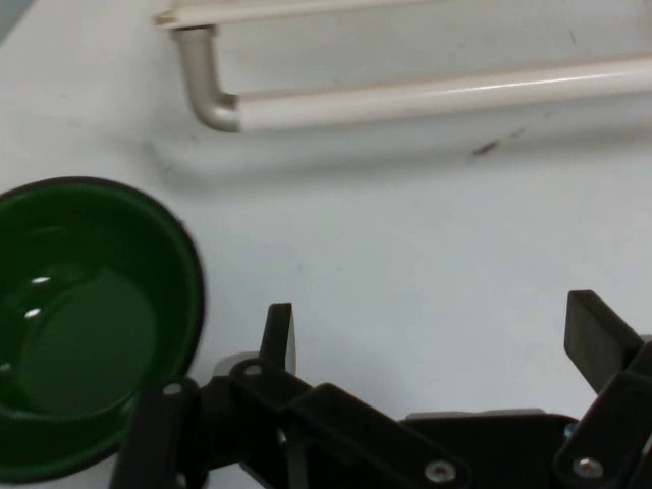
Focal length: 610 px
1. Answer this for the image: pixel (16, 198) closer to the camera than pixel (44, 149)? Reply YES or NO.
YES.
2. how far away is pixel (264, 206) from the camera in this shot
About 37.6 centimeters.
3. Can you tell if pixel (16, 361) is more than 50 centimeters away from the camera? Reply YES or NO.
NO.
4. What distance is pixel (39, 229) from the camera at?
About 34.1 centimeters.
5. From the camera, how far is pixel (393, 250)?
About 35.9 centimeters.
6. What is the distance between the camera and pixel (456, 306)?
About 34.2 centimeters.
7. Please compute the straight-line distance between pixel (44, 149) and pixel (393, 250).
About 23.5 centimeters.
